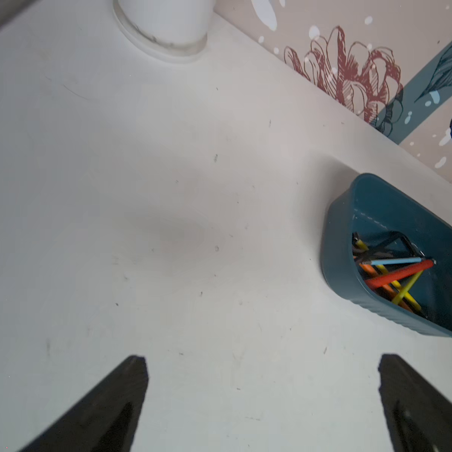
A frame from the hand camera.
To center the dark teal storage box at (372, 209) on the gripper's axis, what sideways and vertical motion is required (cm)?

right 16.5 / down 7.2

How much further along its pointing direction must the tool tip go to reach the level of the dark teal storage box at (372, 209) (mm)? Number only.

289

